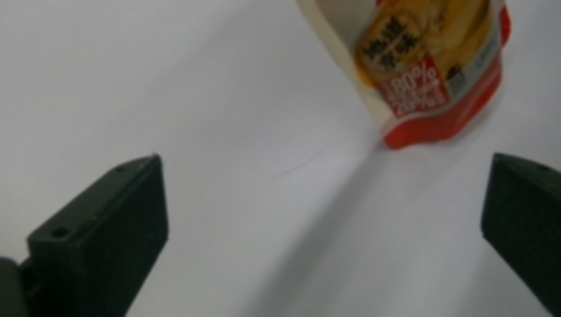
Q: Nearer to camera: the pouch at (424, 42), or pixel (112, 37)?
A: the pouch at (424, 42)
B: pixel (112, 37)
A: A
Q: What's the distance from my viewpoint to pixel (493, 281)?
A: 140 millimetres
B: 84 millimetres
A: A
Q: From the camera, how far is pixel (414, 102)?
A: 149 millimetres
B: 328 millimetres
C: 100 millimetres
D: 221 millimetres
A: A
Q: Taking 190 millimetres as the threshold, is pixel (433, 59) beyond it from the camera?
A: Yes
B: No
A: B
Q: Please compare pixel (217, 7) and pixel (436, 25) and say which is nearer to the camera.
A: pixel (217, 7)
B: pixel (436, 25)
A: B
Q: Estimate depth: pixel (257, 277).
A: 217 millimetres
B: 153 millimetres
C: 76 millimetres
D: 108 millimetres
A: B
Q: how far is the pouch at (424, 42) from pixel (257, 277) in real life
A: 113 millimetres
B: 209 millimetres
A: A
